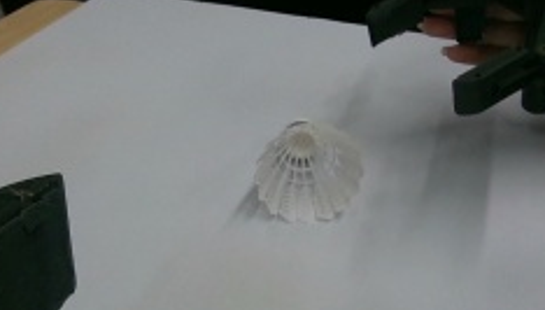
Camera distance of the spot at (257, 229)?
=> around 30.2 centimeters
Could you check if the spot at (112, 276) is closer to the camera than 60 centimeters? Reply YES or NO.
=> YES
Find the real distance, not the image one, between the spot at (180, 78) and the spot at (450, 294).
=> around 28.5 centimeters
